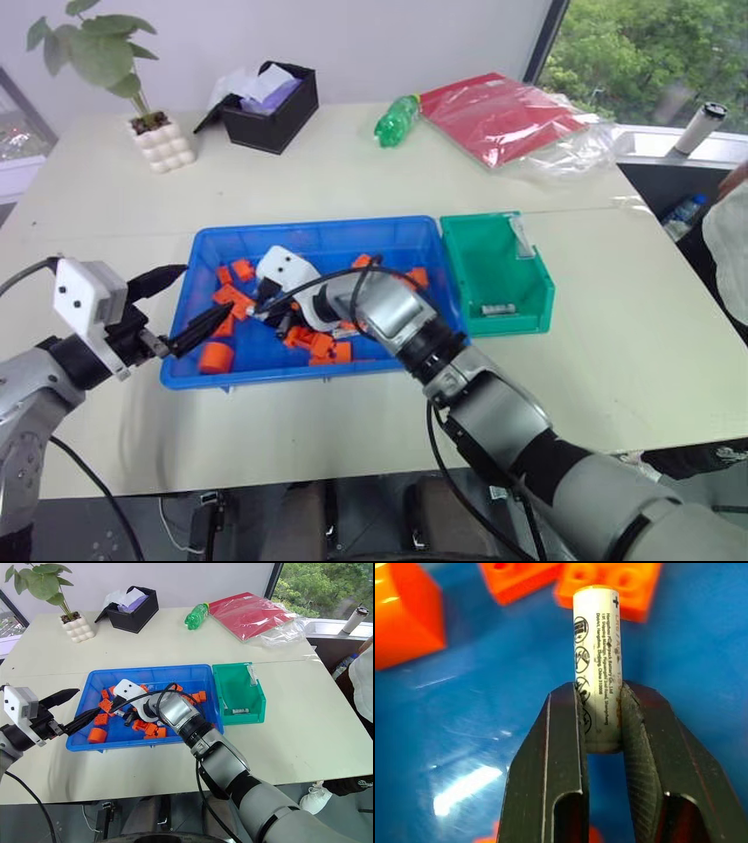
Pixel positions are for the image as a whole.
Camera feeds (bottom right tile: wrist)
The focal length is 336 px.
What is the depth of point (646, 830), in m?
0.065
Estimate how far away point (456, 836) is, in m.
0.100
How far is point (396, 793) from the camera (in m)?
0.109
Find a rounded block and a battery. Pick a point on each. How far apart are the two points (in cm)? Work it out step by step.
Rounded block: at (376, 607), depth: about 10.6 cm
Battery: at (597, 663), depth: about 9.3 cm
Difference across the image: about 7.1 cm
Depth difference = 10.6 - 9.3 = 1.3 cm
Distance = sqrt(difference across the image^2 + depth difference^2) = sqrt(7.1^2 + 1.3^2) = 7.2 cm
